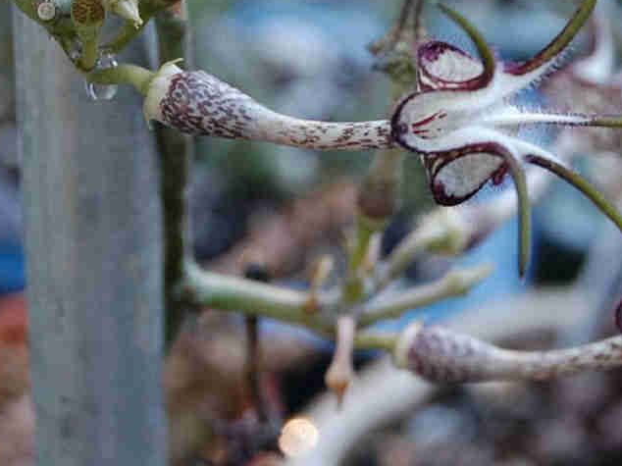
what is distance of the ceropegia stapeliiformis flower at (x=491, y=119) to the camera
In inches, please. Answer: About 7.3 inches.
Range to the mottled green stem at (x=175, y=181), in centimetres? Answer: About 21.7 centimetres.
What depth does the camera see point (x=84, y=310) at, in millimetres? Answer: About 209 millimetres.
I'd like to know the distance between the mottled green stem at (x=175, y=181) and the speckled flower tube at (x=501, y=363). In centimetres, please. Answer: About 4.7 centimetres.
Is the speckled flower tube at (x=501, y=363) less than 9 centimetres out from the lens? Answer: No.
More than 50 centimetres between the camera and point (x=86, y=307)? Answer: No.
